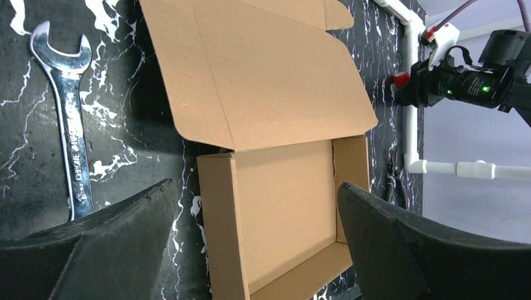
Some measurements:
1. Hey, is the box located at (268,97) within 0.09 m of your fingertips right now? (Y/N)
N
2. How far does the TCP still need to travel forward to reach the level of the silver open-ended steel spanner?
0.098 m
3. Must the end effector translate rightward to align with the silver open-ended steel spanner? (Y/N)
N
